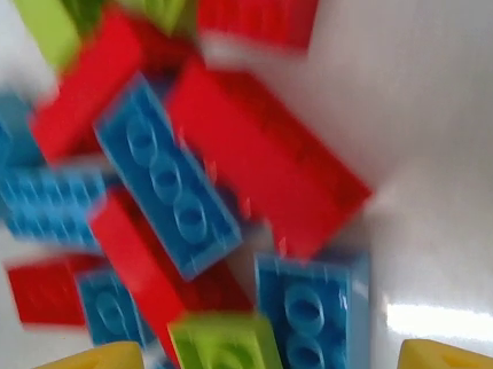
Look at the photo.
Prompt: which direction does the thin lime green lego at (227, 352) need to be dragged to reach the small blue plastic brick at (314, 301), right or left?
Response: Right

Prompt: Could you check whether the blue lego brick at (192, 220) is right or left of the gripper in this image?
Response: Left

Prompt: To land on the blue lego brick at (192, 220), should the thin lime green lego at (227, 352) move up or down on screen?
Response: Up

